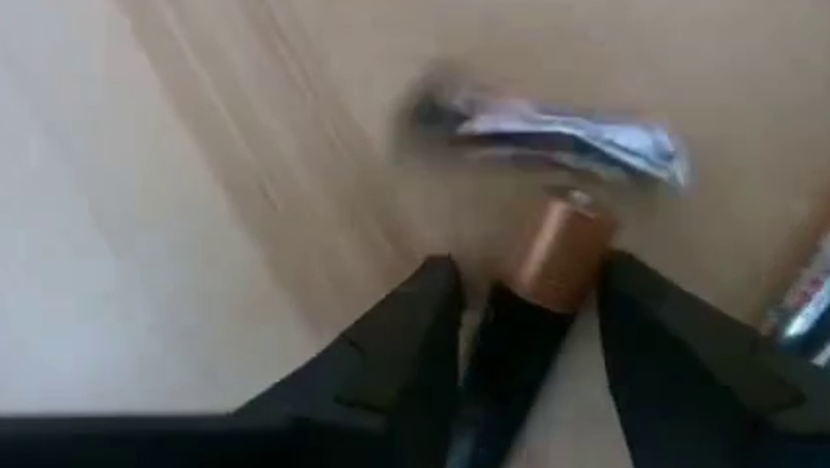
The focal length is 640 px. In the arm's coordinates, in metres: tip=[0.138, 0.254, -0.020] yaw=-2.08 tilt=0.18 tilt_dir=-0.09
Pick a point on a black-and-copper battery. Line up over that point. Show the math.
Black-and-copper battery: at (519, 335)
Where the gripper would land: (538, 280)
Gap right in the image: about -0.002 m
Gap up in the image: about -0.002 m
Image right, in the arm's axes = (cos(yaw), sin(yaw)) = (cos(-2.08), sin(-2.08)) = (-0.487, -0.873)
Image up, in the arm's axes = (-sin(yaw), cos(yaw)) = (0.873, -0.487)
Move = gap right * image right + gap up * image up = -0.002 * (-0.487, -0.873) + (-0.002) * (0.873, -0.487) = (-0.001, 0.003) m
Goal = tip + move = (0.138, 0.254) + (-0.001, 0.003) = (0.137, 0.257) m
Distance to move = sqrt((-0.001)^2 + 0.003^2) = 0.003 m
Lined up before the move (within 0.02 m)? 0.003 < 0.02, so yes
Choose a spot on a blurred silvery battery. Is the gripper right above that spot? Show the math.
Blurred silvery battery: at (543, 143)
Where the gripper would land: (538, 280)
Gap right in the image: about 0.001 m
Gap up in the image: about 0.026 m
Image right, in the arm's axes = (cos(yaw), sin(yaw)) = (cos(-2.08), sin(-2.08)) = (-0.487, -0.873)
Image up, in the arm's axes = (-sin(yaw), cos(yaw)) = (0.873, -0.487)
Move = gap right * image right + gap up * image up = 0.001 * (-0.487, -0.873) + 0.026 * (0.873, -0.487) = (0.022, -0.014) m
Goal = tip + move = (0.138, 0.254) + (0.022, -0.014) = (0.160, 0.240) m
Distance to move = sqrt(0.022^2 + (-0.014)^2) = 0.026 m
Lined up (within 0.02 m)? 0.026 >= 0.02, so no
